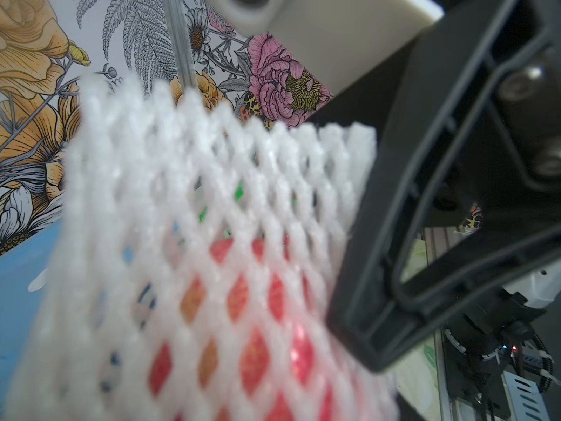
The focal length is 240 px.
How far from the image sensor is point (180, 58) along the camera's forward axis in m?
0.674

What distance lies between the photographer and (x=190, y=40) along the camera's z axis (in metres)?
0.658

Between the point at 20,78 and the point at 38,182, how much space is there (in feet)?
0.589

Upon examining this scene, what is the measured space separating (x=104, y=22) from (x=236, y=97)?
34.8cm

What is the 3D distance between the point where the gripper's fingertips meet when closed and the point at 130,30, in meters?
0.731

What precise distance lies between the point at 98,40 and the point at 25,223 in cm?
39.4

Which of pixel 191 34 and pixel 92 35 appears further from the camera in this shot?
pixel 191 34

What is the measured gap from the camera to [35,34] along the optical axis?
37.9 cm

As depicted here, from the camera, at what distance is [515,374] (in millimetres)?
419

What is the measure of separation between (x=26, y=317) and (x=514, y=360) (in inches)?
28.71

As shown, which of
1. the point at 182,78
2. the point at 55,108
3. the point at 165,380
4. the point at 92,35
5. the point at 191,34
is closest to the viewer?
the point at 165,380

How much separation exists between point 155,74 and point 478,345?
0.893m

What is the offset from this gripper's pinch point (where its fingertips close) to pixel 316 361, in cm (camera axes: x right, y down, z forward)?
(1.9, -1.3, -3.5)

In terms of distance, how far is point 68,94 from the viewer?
0.443 metres

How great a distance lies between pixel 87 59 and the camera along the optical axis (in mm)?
463

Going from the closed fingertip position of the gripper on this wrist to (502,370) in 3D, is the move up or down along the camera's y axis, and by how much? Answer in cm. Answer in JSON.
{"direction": "down", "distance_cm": 18.3}

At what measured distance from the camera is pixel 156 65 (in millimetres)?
620

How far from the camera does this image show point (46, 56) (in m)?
0.399

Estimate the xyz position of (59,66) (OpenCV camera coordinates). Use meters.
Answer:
(-0.441, -0.269, 0.420)

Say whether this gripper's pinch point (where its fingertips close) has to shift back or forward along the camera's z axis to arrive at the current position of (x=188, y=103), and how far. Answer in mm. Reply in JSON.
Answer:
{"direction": "back", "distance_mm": 36}

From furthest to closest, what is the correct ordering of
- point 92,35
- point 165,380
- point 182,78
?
point 182,78
point 92,35
point 165,380

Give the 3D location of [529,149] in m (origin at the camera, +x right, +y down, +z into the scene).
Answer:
(0.068, -0.016, 0.072)

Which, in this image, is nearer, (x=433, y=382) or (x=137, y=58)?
(x=433, y=382)

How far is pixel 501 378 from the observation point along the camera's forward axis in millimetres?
402

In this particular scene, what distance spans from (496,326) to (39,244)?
0.749 metres

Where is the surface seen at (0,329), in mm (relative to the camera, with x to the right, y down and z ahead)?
(-349, 140, 264)

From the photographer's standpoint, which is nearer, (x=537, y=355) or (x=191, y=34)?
(x=537, y=355)
